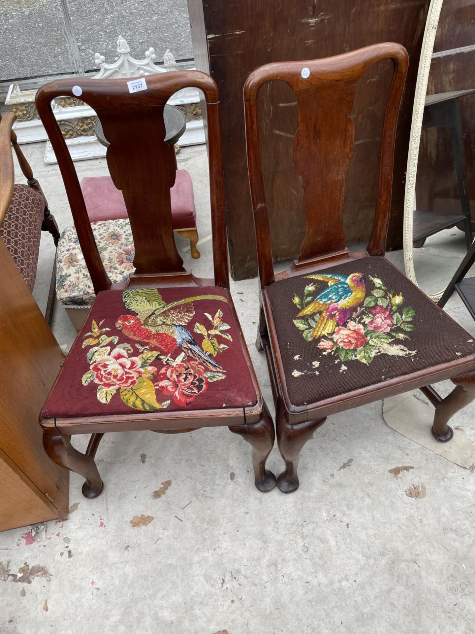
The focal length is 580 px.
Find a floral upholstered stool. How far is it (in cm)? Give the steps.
Position in the image: (112, 240)
Opposite edges: (56, 288), (188, 174)
Size in pixels = √((188 − 56)² + (288 − 174)²) = 174 px
Real size ≈ 52.6 cm
Depth = focal length × real size / size in pixels = 580 × 52.6 / 174 = 175.3 cm
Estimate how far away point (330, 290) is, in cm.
129.6
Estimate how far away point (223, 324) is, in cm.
125.8
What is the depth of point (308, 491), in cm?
136.2
